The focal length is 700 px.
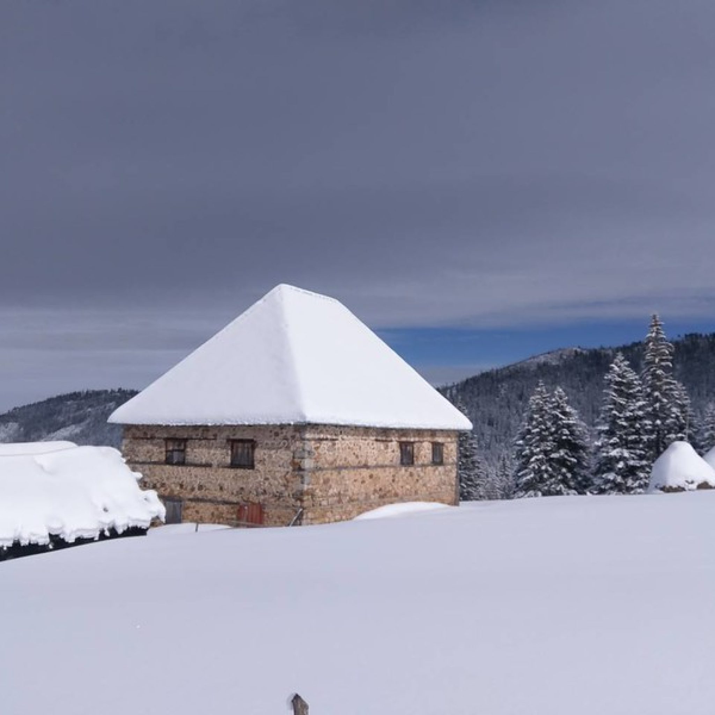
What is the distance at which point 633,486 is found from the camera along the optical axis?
3297cm

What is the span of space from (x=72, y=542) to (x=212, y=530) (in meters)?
4.03

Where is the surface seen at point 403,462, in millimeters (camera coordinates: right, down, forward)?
(1324, 3040, 20234)

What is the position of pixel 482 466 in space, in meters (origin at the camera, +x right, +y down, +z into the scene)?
(8.77, 7.67, 48.91)

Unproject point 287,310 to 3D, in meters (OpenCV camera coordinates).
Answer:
(-2.12, -1.42, 21.08)

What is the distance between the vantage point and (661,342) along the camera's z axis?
36188 mm

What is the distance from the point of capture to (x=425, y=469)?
2105 cm

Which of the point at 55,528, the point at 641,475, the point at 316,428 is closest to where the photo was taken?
the point at 55,528

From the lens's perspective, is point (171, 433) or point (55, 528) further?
point (171, 433)

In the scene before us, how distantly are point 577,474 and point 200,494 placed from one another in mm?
23583

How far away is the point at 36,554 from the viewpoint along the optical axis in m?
13.0

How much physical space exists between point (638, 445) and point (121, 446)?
25279 mm

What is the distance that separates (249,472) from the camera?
17.8 m

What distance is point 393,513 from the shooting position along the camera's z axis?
749 inches

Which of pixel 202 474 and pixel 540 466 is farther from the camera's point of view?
pixel 540 466

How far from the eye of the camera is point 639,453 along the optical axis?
34.2 m

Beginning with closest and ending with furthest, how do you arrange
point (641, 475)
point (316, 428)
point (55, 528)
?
point (55, 528)
point (316, 428)
point (641, 475)

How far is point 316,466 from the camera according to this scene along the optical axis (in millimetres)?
17188

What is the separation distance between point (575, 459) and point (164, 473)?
23525 mm

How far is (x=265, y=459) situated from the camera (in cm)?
1755

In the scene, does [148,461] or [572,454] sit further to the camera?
[572,454]

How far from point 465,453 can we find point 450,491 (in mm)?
17556

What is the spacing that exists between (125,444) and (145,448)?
0.81m
